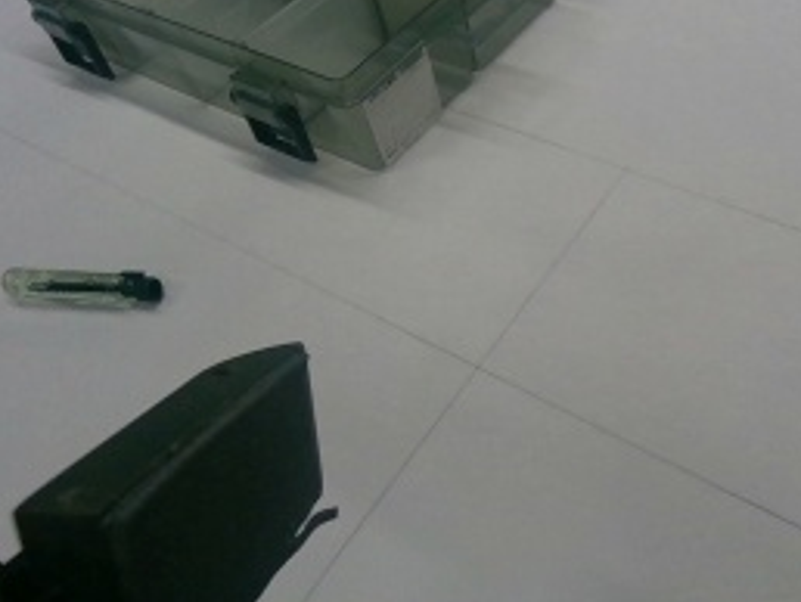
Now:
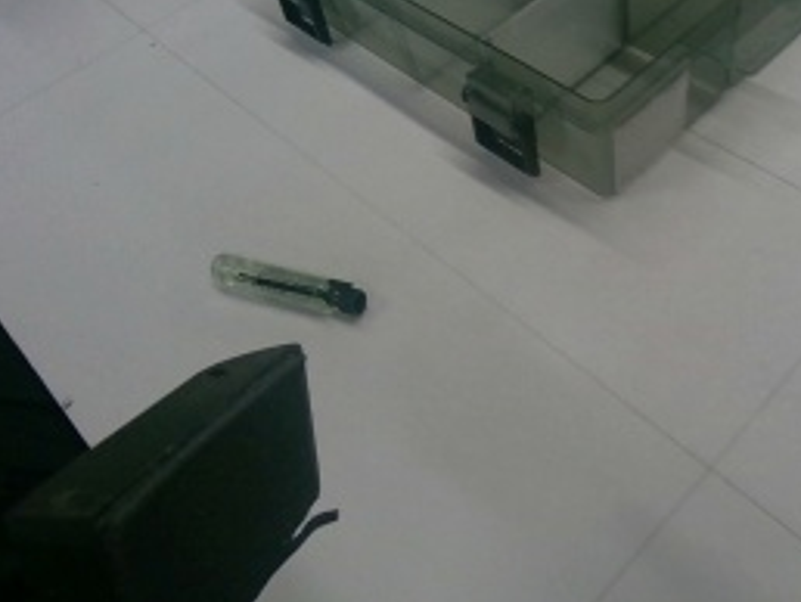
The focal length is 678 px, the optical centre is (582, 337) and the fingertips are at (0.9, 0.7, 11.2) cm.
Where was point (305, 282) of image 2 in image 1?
[97, 279]
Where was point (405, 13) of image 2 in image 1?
[171, 35]
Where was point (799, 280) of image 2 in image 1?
[545, 210]
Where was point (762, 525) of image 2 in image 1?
[523, 402]
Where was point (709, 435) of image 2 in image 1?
[476, 343]
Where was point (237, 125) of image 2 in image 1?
[23, 160]
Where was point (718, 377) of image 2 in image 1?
[481, 296]
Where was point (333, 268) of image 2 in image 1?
[128, 266]
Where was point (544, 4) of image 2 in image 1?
[297, 9]
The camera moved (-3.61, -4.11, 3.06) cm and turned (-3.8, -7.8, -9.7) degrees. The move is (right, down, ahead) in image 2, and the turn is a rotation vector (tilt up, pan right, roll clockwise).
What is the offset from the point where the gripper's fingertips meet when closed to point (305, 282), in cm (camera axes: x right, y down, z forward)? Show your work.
Same point in image 1: (97, 279)
Lens distortion: small
With the camera's turn undone = (97, 279) rotated by (3.8, 7.8, 9.7) degrees = (239, 172)
Shift in y = 172 − 282 = -110 px
Pixels from centre = 172 − 337 = -165 px
Depth = (focal length × move down − pixels from centre × move ahead) / shift = (678 × (-4.11) − (-165) × 3.06) / (-110) = (-2786.58 − (-504.9)) / (-110) = -2281.68 / (-110) = 20.7 cm
Right of the camera = (x − centre x) × depth / focal length = (305 − 582) × 20.7 / 678 = -8.5 cm
Down from the camera = (y − centre y) × depth / focal length = (282 − 337) × 20.7 / 678 = -1.7 cm
Offset = (right, down, depth) − fingertips = (-8.5, -1.7, 20.7) − (0.9, 0.7, 11.2) = (-9.4, -2.4, 9.5) cm
Would the fingertips close on that exact spot? no
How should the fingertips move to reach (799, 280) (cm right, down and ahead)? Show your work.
Same point in image 1: (545, 210)
Lens distortion: small
With the camera's turn undone = (545, 210) rotated by (3.8, 7.8, 9.7) degrees = (663, 166)
Shift in x = 663 − 799 = -136 px
Pixels from centre = 663 − 582 = 81 px
Depth = (focal length × move right − pixels from centre × move ahead) / shift = (678 × (-3.61) − 81 × 3.06) / (-136) = (-2447.58 − 247.86) / (-136) = -2695.44 / (-136) = 19.8 cm
Right of the camera = (x − centre x) × depth / focal length = (799 − 582) × 19.8 / 678 = 6.3 cm
Down from the camera = (y − centre y) × depth / focal length = (280 − 337) × 19.8 / 678 = -1.7 cm
Offset = (right, down, depth) − fingertips = (6.3, -1.7, 19.8) − (0.9, 0.7, 11.2) = (5.4, -2.4, 8.6) cm
Would the fingertips close on that exact spot? no
